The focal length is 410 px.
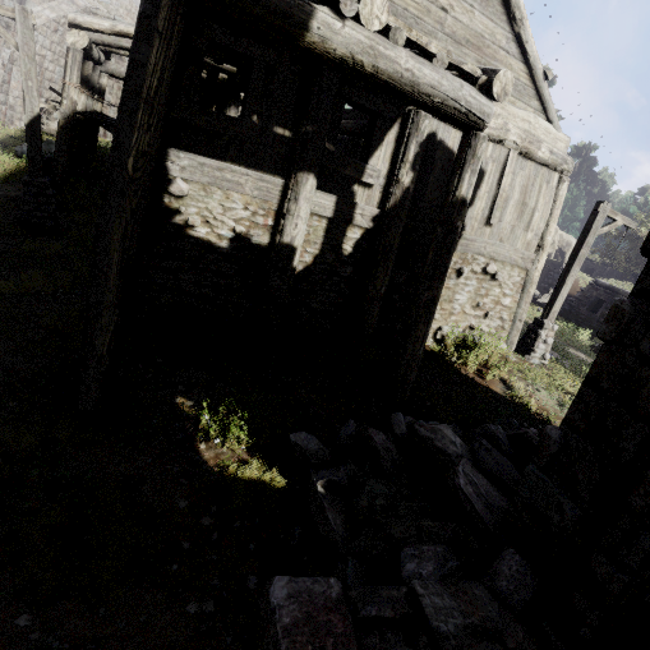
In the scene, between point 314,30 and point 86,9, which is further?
point 86,9

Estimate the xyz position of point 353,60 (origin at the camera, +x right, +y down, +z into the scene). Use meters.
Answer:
(0.37, -3.32, 5.13)

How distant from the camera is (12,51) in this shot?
20.5 m

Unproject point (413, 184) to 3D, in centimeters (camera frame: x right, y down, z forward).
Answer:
(180, -284, 813)

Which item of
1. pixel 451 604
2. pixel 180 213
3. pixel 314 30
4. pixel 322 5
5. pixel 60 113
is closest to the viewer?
pixel 451 604

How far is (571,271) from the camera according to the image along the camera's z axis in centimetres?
1106

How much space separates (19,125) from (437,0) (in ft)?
76.2

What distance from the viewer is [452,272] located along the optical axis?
9.63m

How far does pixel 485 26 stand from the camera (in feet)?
25.5

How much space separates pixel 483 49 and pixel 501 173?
8.18 ft

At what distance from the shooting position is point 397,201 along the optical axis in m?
8.09

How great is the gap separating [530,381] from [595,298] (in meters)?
14.9

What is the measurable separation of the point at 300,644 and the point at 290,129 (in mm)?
7108

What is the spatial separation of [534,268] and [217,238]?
8.10 m

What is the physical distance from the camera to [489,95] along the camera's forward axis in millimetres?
6045

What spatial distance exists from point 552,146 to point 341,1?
7.04m

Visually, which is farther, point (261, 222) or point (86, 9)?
point (86, 9)

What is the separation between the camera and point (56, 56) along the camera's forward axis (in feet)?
77.6

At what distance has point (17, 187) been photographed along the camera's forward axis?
13851 mm

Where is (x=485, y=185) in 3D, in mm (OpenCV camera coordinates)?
(3701, -3194, 9089)

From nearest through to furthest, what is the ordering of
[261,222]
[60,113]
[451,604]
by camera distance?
[451,604] < [261,222] < [60,113]

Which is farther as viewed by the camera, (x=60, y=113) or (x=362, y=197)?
(x=60, y=113)

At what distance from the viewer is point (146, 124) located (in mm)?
4559
